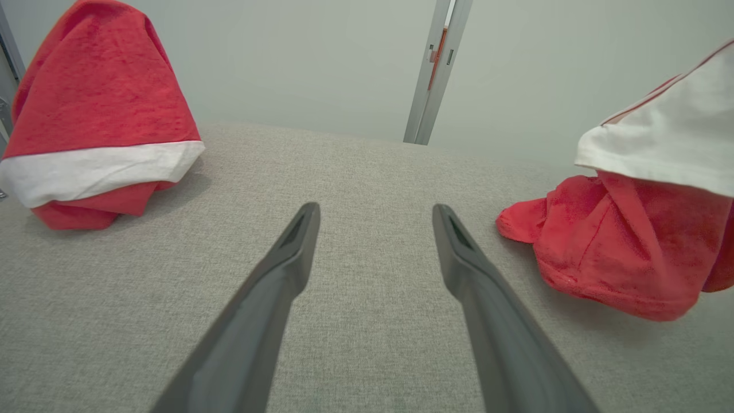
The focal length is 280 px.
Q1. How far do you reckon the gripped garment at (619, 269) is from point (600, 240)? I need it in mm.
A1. 22

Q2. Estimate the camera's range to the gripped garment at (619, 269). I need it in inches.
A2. 8

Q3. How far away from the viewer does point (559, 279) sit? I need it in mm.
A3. 217

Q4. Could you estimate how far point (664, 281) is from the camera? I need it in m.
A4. 0.18

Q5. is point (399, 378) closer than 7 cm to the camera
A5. no

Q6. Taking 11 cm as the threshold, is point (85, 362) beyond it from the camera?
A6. yes

